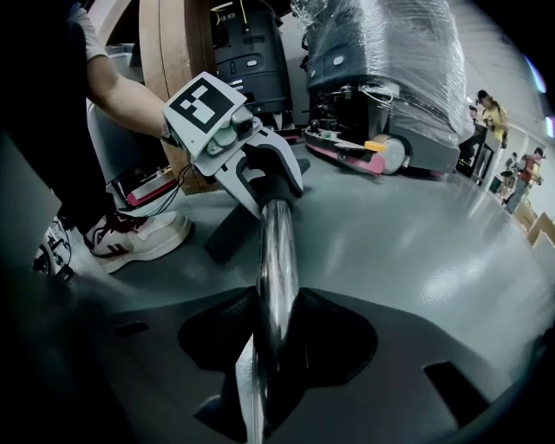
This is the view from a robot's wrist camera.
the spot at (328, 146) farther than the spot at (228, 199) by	4.0 inches.
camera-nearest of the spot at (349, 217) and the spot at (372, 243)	The spot at (372, 243).
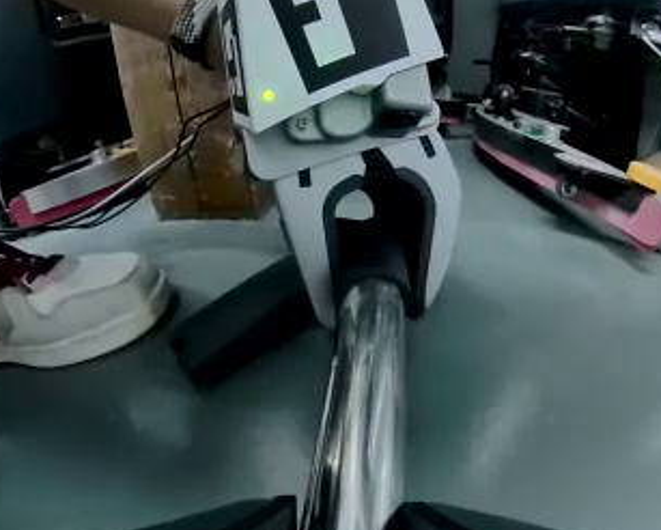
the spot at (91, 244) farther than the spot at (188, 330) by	7.9 inches.
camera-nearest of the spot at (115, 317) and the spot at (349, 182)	The spot at (349, 182).
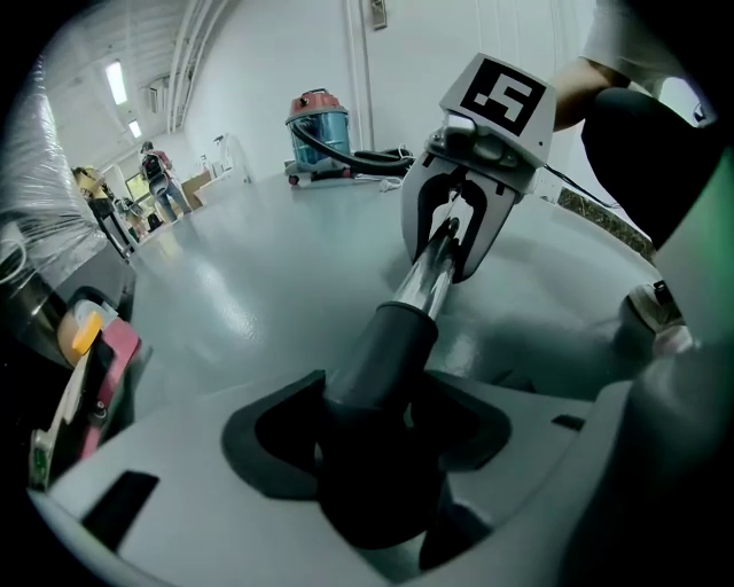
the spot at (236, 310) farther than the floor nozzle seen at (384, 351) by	4.6 inches.
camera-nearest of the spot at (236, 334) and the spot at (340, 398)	The spot at (340, 398).
